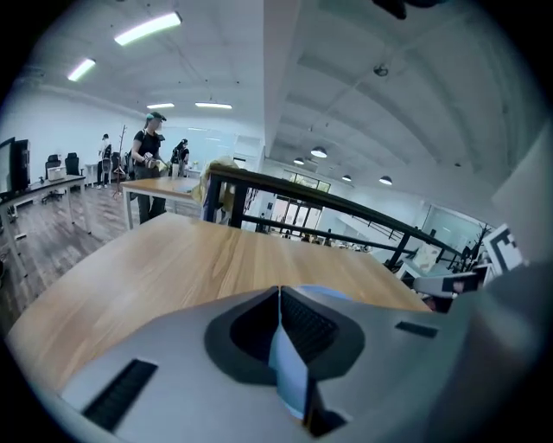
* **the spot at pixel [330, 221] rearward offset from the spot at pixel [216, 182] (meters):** 6.61
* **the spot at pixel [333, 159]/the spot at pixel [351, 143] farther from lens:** spot at pixel [333, 159]
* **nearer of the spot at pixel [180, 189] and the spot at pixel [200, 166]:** spot at pixel [180, 189]
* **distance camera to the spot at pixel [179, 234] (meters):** 0.40
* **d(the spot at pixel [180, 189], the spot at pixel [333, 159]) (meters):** 6.97
